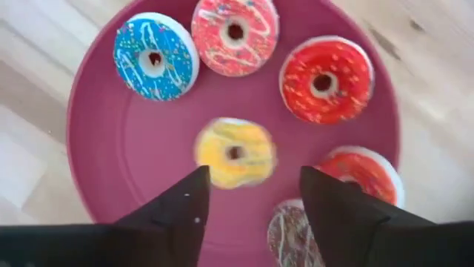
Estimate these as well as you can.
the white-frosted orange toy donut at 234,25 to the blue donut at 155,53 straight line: 4.5 centimeters
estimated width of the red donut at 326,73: 4.7 centimeters
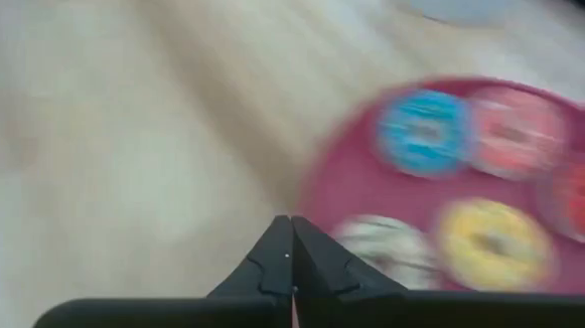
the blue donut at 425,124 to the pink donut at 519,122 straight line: 5.2 centimeters
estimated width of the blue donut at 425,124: 4.8 centimeters
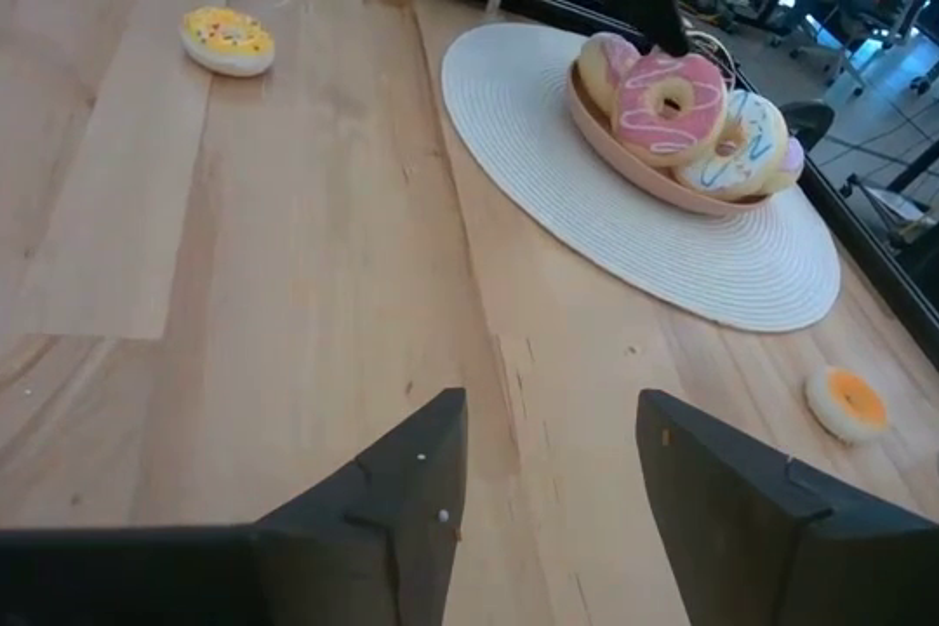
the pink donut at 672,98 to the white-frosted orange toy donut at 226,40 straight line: 29.0 centimeters
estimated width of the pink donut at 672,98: 7.7 centimeters
